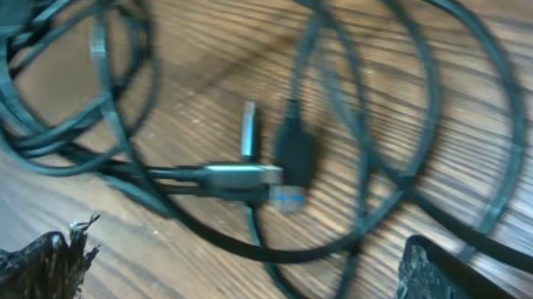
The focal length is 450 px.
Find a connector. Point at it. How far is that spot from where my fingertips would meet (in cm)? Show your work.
Where the fingertips would meet: pixel (243, 257), depth: about 9.5 cm
Connector: pixel (295, 157), depth: about 18.8 cm
Ahead = object depth - fingertip depth = 18.8 - 9.5 = 9.3 cm
Right of the fingertips: about 2.2 cm
Down from the fingertips: about -0.8 cm
Distance = sqrt(ahead^2 + right^2 + down^2) = sqrt(9.3^2 + 2.2^2 + (-0.8)^2) = 9.6 cm
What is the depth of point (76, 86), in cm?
36.3
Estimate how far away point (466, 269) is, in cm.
7.5
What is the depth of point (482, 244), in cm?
14.3
